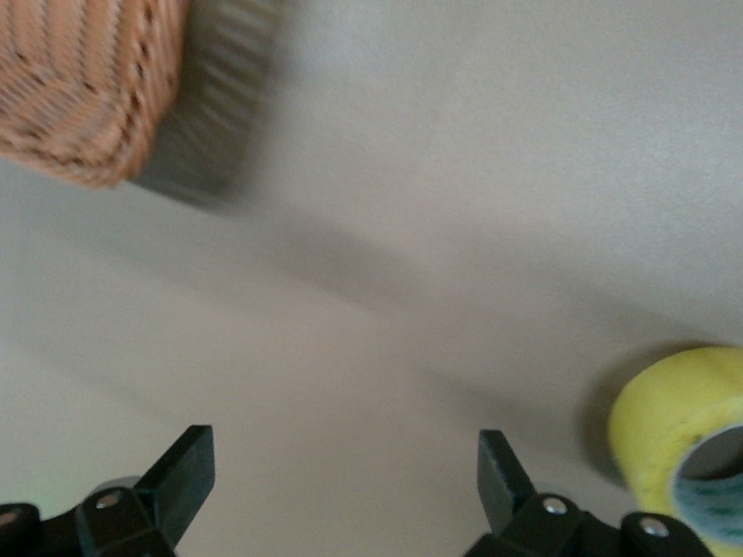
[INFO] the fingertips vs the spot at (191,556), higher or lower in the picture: Higher
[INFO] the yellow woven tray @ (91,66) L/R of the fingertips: Left
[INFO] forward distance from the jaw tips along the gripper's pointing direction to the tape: 59mm
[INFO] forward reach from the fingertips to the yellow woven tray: 106mm
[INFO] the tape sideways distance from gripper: Right 164mm
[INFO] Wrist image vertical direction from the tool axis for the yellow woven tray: Up
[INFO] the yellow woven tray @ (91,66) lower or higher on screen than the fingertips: Higher
